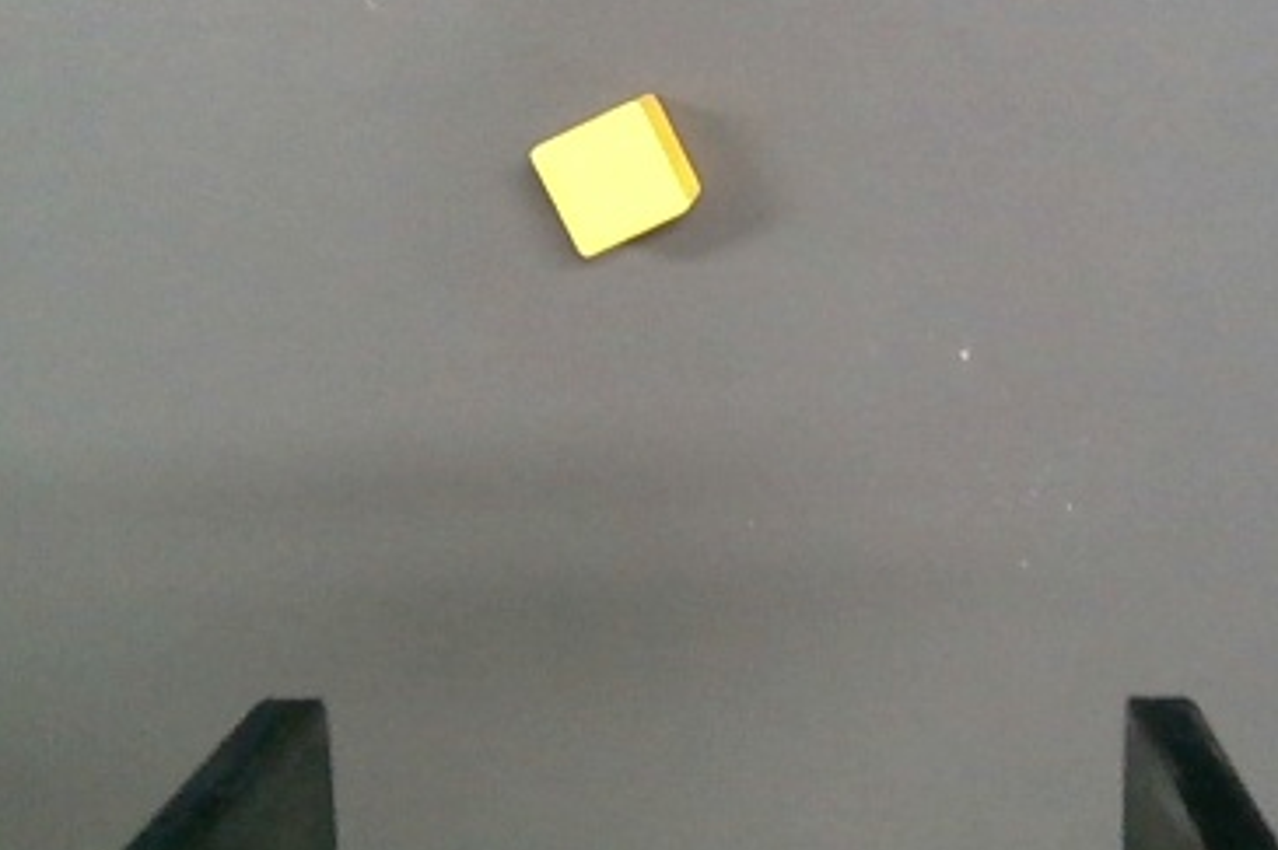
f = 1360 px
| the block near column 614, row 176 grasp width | 59 millimetres |
